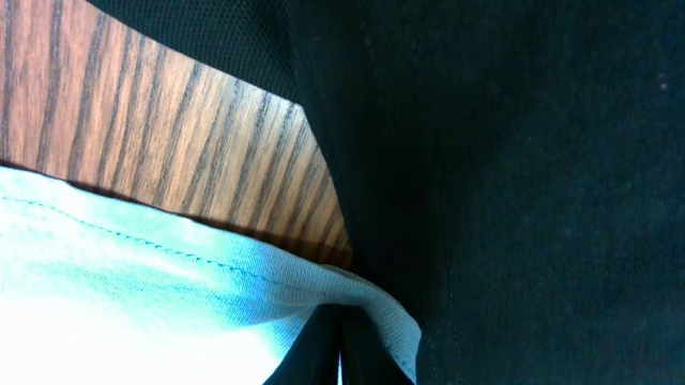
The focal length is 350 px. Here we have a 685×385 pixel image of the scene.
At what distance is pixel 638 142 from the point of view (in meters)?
0.074

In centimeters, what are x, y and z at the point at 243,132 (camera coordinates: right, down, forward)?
(-2.3, -1.4, 8.1)

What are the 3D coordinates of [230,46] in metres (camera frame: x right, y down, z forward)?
(-0.022, -0.029, 0.070)

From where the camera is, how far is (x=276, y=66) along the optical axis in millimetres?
72

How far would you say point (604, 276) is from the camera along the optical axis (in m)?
0.087

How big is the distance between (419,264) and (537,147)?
0.040 meters

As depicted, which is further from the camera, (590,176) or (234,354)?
(234,354)

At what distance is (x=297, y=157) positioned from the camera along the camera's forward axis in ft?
0.270

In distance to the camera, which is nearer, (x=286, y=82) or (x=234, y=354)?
(x=286, y=82)

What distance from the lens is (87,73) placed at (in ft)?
0.265

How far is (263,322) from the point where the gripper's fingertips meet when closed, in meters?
0.021

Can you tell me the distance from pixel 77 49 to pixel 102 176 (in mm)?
31

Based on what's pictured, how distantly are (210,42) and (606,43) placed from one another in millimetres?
78

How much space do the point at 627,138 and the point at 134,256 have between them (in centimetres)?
12.3

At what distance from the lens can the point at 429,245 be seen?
8.8 cm

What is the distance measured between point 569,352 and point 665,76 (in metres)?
0.073

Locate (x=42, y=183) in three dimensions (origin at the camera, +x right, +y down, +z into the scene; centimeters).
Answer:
(-7.8, -0.2, 9.0)

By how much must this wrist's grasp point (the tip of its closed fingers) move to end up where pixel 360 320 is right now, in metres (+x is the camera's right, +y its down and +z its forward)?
(0.005, -0.006, -0.017)

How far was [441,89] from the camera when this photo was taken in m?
0.073

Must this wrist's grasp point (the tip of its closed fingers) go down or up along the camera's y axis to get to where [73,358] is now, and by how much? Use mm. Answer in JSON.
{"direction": "down", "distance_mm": 19}

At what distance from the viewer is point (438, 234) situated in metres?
0.086

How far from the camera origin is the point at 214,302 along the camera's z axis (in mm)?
96

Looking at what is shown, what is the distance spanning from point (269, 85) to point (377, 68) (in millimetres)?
23

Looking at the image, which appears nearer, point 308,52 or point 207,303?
point 308,52

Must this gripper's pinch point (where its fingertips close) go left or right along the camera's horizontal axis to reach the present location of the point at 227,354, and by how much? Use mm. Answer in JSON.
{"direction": "left", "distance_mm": 34}
